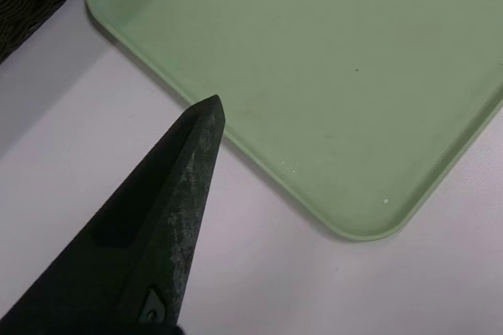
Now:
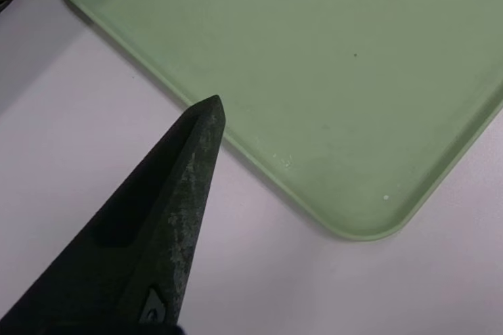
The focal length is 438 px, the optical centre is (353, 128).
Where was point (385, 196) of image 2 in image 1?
[385, 200]
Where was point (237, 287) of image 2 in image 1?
[247, 286]
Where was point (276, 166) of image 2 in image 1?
[284, 172]
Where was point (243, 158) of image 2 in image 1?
[253, 164]
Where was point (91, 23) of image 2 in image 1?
[115, 41]
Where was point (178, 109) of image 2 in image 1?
hidden
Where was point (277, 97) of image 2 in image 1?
[285, 108]
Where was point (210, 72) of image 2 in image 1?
[224, 85]
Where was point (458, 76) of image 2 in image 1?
[452, 89]
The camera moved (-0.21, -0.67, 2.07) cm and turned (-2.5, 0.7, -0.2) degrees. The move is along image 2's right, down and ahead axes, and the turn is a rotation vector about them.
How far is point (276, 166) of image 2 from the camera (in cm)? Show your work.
In image 1: (284, 172)
Lens distortion: small
Corrected for the turn = (284, 172) rotated by (2.5, -0.7, 0.2) degrees = (279, 153)
Parallax in y = 153 - 166 = -13 px
Pixels from centre = 153 - 128 = 25 px
Depth = (focal length · move down - pixels from centre · move ahead) / parallax = (438 · (-0.67) - 25 · 2.07) / (-13) = (-293.46 - 51.75) / (-13) = -345.21 / (-13) = 26.6 cm
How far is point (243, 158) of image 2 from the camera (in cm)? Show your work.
In image 1: (253, 164)
Lens distortion: small
Corrected for the turn = (253, 164) rotated by (2.5, -0.7, 0.2) degrees = (248, 145)
Parallax in y = 145 - 158 = -13 px
Pixels from centre = 145 - 128 = 17 px
Depth = (focal length · move down - pixels from centre · move ahead) / parallax = (438 · (-0.67) - 17 · 2.07) / (-13) = (-293.46 - 35.19) / (-13) = -328.65 / (-13) = 25.3 cm
